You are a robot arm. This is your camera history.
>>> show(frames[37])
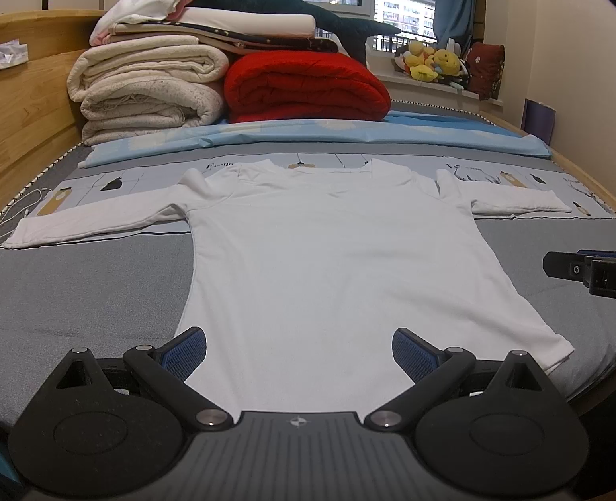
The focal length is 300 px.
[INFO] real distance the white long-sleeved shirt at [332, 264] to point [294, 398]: 19 cm.
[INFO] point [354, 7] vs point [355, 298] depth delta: 137 cm.
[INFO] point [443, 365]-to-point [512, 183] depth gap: 61 cm.
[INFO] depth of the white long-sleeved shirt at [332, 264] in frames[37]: 39 cm.
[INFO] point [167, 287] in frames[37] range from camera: 35 cm.
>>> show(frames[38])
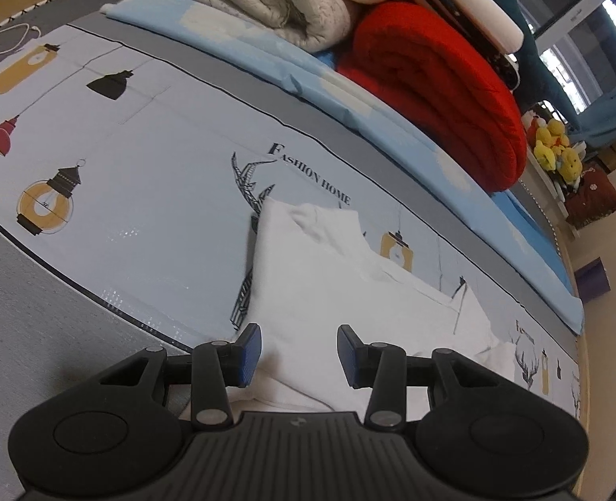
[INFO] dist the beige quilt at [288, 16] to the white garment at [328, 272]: 54 cm.
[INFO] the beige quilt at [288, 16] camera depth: 48 cm.
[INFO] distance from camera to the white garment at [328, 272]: 32 cm.
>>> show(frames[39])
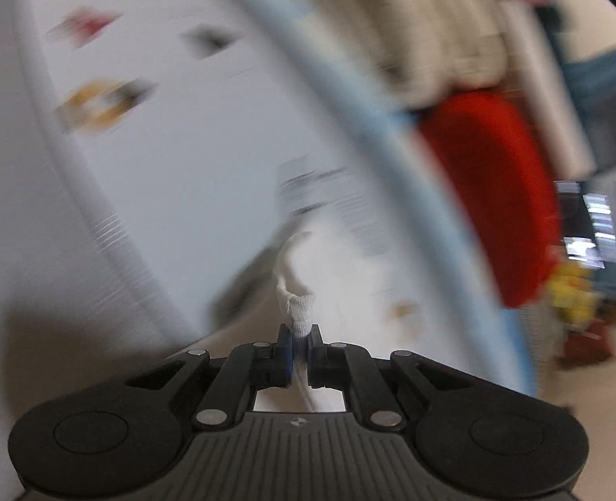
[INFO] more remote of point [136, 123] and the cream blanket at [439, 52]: The cream blanket at [439, 52].
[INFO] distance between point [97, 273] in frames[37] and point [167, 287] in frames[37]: 13 cm.
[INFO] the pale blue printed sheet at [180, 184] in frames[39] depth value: 23 cm.
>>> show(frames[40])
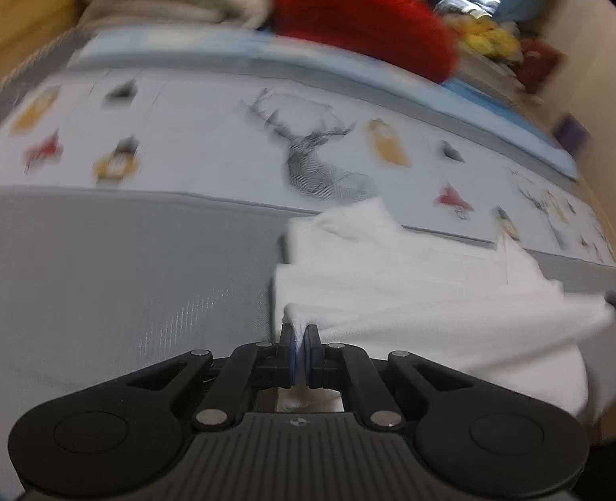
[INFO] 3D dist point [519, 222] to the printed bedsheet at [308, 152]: 47 cm.
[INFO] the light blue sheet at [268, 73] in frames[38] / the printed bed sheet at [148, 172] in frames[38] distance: 29 cm.
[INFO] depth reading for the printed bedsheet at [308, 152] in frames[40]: 40 cm.
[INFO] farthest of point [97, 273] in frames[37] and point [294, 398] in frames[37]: Point [97, 273] in frames[37].
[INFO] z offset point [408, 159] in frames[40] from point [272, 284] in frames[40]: 20 cm.
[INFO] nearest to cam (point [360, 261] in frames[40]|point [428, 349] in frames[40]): Point [428, 349] in frames[40].
